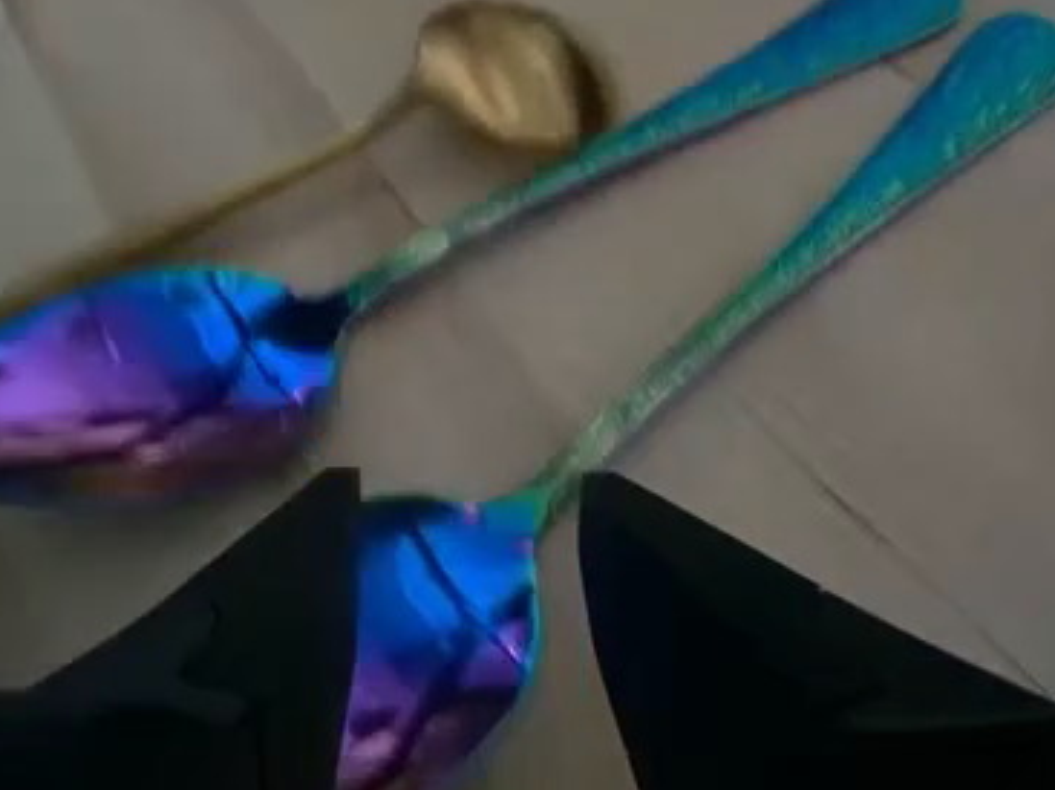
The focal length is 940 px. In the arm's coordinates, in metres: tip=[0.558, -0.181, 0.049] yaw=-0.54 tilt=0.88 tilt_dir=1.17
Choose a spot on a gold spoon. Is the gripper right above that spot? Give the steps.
Gold spoon: pixel (497, 70)
Spot straight below the gripper: (503, 586)
Error right in the image ~ 0.005 m
Error up in the image ~ 0.096 m
Image right, in the arm's axes = (cos(yaw), sin(yaw)) = (cos(-0.54), sin(-0.54)) = (0.858, -0.514)
Image up, in the arm's axes = (-sin(yaw), cos(yaw)) = (0.514, 0.858)
Move = error right * image right + error up * image up = 0.005 * (0.858, -0.514) + 0.096 * (0.514, 0.858) = (0.054, 0.080) m
Goal = tip + move = (0.558, -0.181) + (0.054, 0.080) = (0.612, -0.101) m
Length of the move = sqrt(0.054**2 + 0.080**2) = 0.097 m
Lined up (within 0.02 m)? 0.097 >= 0.02, so no
